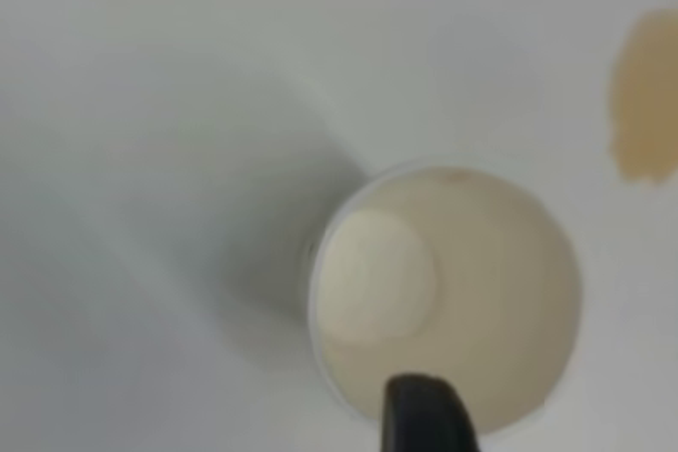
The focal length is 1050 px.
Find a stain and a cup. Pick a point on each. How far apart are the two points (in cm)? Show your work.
Stain: at (670, 96), depth: about 46.9 cm
Cup: at (447, 293), depth: about 44.5 cm
Offset across the image: about 13.4 cm
Depth offset = 46.9 - 44.5 = 2.4 cm
Total distance = sqrt(offset across the image^2 + depth offset^2) = sqrt(13.4^2 + 2.4^2) = 13.6 cm
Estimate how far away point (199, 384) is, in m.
0.456
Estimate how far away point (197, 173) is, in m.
0.453
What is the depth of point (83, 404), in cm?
45.2
